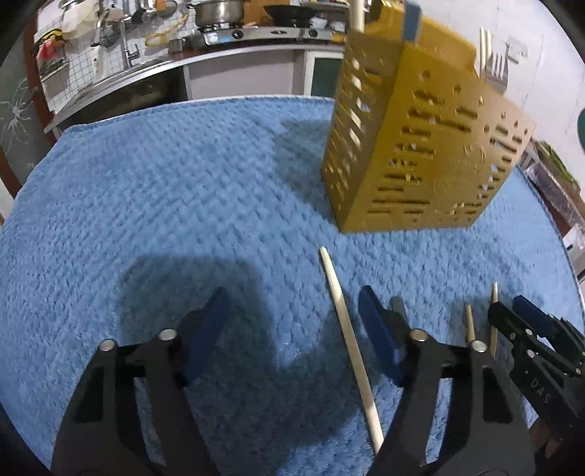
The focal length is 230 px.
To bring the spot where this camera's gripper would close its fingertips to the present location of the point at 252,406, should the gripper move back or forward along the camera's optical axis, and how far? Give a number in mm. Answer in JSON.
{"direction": "back", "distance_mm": 39}

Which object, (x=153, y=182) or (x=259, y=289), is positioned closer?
(x=259, y=289)

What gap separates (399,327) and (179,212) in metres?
0.164

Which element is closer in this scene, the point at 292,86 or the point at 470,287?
the point at 470,287

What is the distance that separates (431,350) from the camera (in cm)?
6.3

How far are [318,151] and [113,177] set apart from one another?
0.225 meters

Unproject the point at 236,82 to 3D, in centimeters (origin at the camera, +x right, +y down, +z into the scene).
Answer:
(-25.4, -68.7, 83.9)

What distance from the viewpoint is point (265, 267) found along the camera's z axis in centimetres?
14.1

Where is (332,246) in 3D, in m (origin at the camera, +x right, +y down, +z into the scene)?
(0.027, 0.009, 0.154)

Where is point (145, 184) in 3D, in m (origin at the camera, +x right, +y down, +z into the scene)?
(-0.139, -0.046, 0.178)

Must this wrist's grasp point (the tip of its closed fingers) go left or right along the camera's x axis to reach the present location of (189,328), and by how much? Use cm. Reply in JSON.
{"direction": "left", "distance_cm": 4.1}

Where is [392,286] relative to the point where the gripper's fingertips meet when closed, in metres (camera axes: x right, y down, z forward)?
(0.068, 0.001, 0.009)

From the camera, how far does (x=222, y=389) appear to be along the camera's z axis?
95 millimetres

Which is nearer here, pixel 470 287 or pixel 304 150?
pixel 470 287

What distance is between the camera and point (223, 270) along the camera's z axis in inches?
5.41

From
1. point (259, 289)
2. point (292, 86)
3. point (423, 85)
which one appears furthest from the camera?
point (292, 86)

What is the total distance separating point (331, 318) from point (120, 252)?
0.157 metres

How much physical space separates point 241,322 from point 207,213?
86 millimetres

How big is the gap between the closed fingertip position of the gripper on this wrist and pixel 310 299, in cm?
1.2

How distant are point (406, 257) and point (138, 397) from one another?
0.671ft

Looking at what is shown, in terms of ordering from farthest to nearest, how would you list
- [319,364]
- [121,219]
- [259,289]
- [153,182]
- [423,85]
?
[153,182] → [121,219] → [259,289] → [319,364] → [423,85]

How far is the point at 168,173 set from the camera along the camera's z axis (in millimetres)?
187

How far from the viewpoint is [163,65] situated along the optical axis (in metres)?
0.553

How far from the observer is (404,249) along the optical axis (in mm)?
157

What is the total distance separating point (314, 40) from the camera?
2.860 ft

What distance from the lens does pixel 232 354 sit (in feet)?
0.355

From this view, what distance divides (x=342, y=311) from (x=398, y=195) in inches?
3.21
